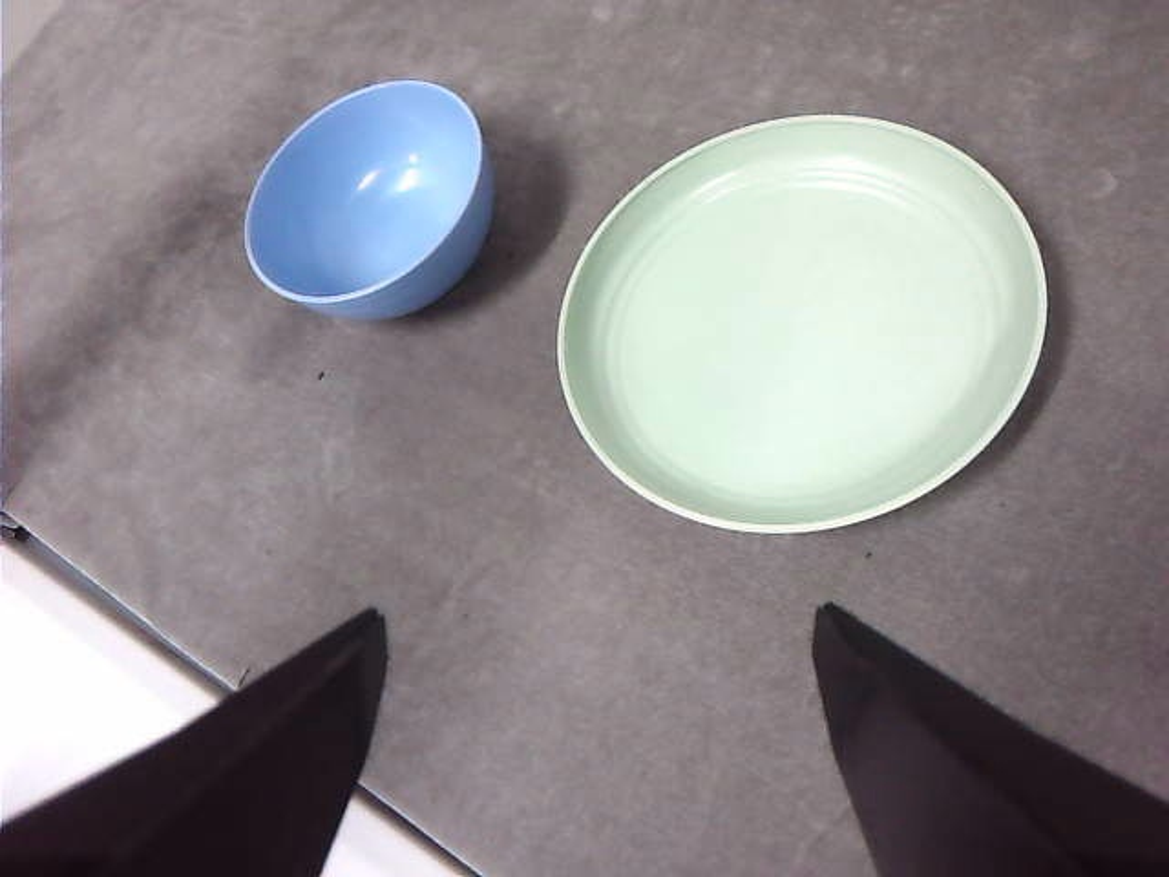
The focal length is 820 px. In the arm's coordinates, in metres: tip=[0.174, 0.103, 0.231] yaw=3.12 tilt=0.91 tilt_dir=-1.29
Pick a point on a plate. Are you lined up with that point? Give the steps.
Plate: at (802, 320)
Spot straight below the gripper: (804, 775)
Error right in the image ≈ 0.021 m
Error up in the image ≈ 0.185 m
Image right, in the arm's axes = (cos(yaw), sin(yaw)) = (cos(3.12), sin(3.12)) = (-1.000, 0.022)
Image up, in the arm's axes = (-sin(yaw), cos(yaw)) = (-0.022, -1.000)
Move = error right × image right + error up × image up = 0.021 × (-1.000, 0.022) + 0.185 × (-0.022, -1.000) = (-0.025, -0.185) m
New position = tip + move = (0.174, 0.103) + (-0.025, -0.185) = (0.149, -0.082) m
Distance to move = √((-0.025)² + (-0.185)²) = 0.187 m
Lined up (within 0.02 m)? 0.187 ≥ 0.02, so no
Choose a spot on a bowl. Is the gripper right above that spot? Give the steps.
Bowl: at (369, 196)
Spot straight below the gripper: (804, 775)
Error right in the image ≈ -0.207 m
Error up in the image ≈ 0.309 m
Image right, in the arm's axes = (cos(yaw), sin(yaw)) = (cos(3.12), sin(3.12)) = (-1.000, 0.022)
Image up, in the arm's axes = (-sin(yaw), cos(yaw)) = (-0.022, -1.000)
Move = error right × image right + error up × image up = -0.207 × (-1.000, 0.022) + 0.309 × (-0.022, -1.000) = (0.200, -0.314) m
New position = tip + move = (0.174, 0.103) + (0.200, -0.314) = (0.374, -0.211) m
Distance to move = √(0.200² + (-0.314)²) = 0.372 m
Lined up (within 0.02 m)? 0.372 ≥ 0.02, so no
